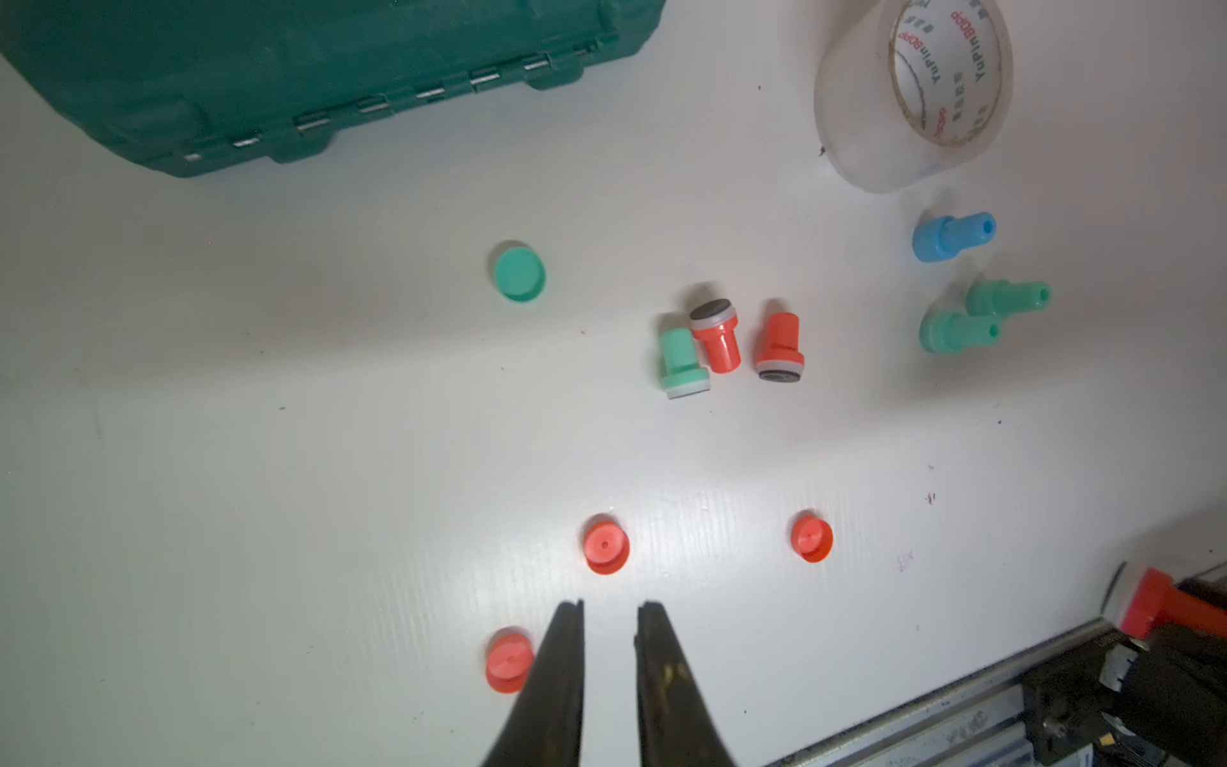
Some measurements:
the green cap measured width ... 2.6 cm.
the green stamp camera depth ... 23.3 cm.
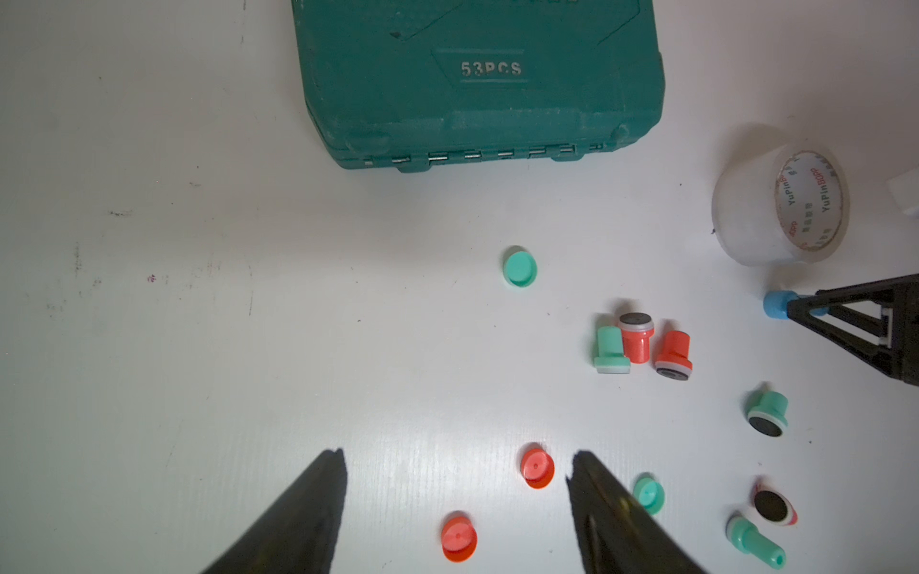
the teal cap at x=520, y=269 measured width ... 2.8 cm.
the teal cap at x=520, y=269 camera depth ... 25.6 cm.
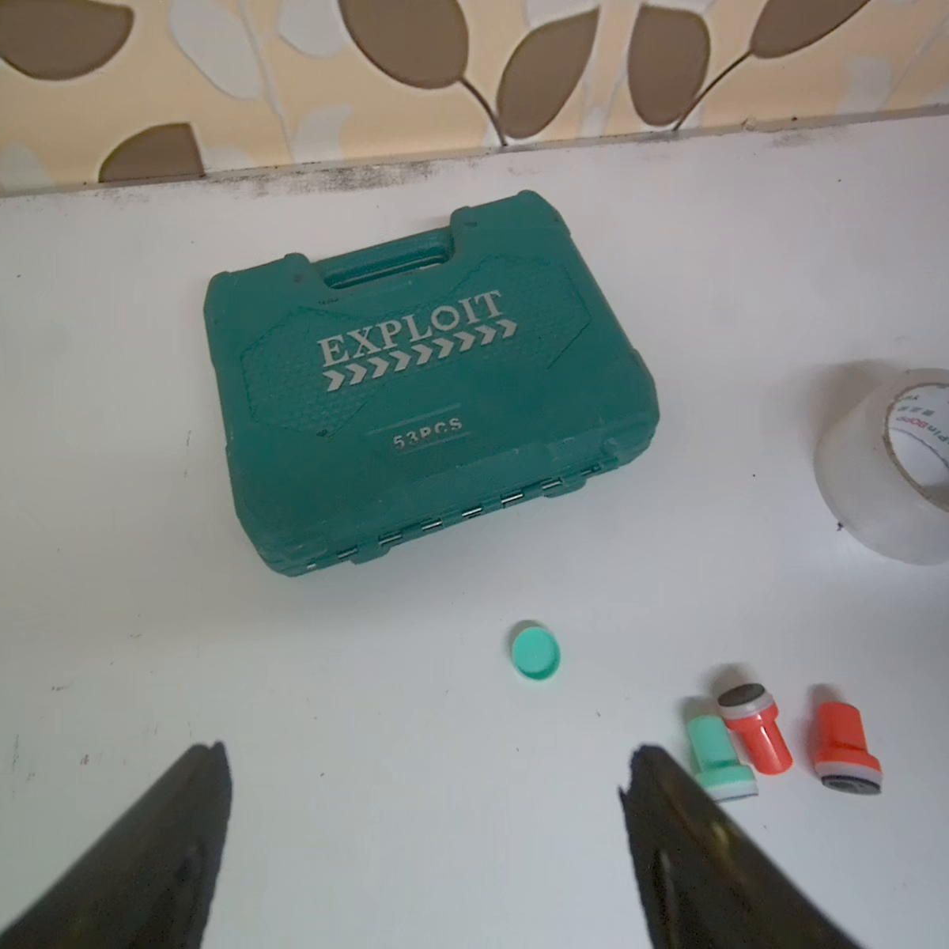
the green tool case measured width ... 23.8 cm.
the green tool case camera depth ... 30.2 cm.
